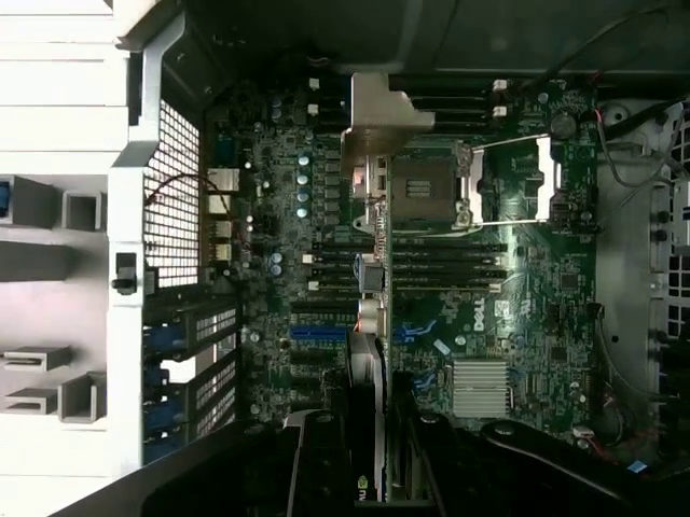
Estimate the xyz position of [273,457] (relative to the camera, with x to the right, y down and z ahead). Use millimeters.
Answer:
(-16, 45, 97)

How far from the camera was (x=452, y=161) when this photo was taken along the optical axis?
13.23 inches

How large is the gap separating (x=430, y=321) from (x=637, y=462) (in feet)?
0.620

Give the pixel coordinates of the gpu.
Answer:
(372,276)

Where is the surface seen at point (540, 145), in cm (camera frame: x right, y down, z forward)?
(13.6, -8.1, 29.1)

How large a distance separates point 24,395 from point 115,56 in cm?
29.6

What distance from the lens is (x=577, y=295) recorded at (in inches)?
13.12

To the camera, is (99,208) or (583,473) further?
(99,208)

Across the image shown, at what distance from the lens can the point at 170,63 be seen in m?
0.221

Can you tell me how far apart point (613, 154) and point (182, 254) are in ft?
1.099

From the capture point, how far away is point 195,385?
0.248 meters

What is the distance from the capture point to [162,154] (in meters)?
0.241

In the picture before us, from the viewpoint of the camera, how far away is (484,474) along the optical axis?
80mm

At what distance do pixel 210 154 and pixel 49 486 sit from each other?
0.321 meters

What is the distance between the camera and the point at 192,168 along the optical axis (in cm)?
29.4

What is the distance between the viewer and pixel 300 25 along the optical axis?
276 millimetres

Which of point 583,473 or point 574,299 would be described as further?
point 574,299

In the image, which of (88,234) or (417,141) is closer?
(417,141)
